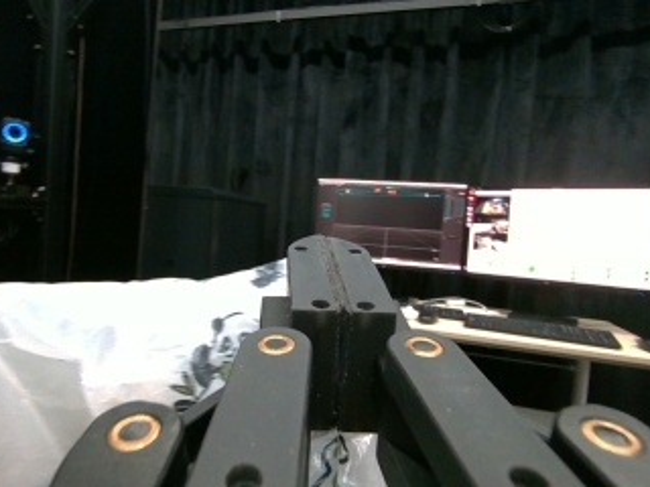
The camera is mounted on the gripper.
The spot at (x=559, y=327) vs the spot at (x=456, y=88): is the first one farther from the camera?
no
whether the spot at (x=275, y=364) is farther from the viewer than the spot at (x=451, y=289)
no
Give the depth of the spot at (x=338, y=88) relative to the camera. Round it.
7 feet
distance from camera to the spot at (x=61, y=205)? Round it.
5 feet
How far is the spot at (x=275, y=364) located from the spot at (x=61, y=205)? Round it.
5 feet
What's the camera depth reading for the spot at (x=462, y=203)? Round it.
6 feet
